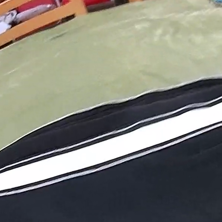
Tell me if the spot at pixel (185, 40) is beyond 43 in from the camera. No.
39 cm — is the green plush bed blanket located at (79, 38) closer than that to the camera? No.
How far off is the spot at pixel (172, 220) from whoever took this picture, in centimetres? 17.4 cm.
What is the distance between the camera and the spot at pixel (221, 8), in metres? 0.790 m.
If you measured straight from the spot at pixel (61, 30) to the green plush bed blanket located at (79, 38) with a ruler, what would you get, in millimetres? 219 mm.
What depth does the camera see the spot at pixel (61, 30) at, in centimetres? 97.5 cm.
